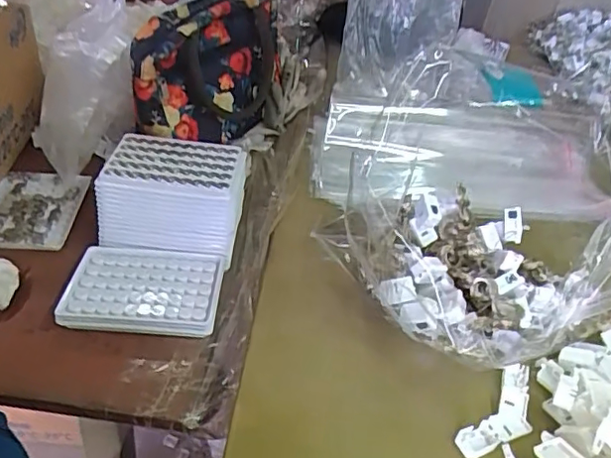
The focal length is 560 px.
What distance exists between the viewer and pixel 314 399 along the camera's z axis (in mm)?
405

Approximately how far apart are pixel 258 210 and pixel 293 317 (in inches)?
6.59

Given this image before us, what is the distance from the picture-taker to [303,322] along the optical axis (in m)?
0.467

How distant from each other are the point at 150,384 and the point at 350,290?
0.596 ft

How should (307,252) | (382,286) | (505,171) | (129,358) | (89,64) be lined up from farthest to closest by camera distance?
1. (505,171)
2. (89,64)
3. (307,252)
4. (129,358)
5. (382,286)

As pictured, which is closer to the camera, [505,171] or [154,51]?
[154,51]

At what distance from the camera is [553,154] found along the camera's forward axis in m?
0.705

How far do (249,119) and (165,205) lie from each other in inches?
8.39

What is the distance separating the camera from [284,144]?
0.709 meters

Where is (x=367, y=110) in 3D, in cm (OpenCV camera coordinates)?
(7.4, -14.2, 67.3)

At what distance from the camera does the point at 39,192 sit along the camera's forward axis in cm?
61.4

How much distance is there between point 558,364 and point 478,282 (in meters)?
0.091

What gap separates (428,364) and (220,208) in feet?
0.752

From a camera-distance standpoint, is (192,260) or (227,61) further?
(227,61)

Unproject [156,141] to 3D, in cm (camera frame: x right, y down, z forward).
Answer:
(-15.4, -9.1, 58.2)

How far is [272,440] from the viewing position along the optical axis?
378 mm

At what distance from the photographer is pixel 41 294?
502mm

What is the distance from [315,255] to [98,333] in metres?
0.201

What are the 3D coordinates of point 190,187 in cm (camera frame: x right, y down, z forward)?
(-10.5, -3.8, 52.0)

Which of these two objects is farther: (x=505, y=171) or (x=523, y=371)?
(x=505, y=171)

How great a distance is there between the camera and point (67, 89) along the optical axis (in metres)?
0.607

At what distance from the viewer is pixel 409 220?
0.478m

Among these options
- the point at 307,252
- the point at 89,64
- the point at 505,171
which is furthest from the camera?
the point at 505,171
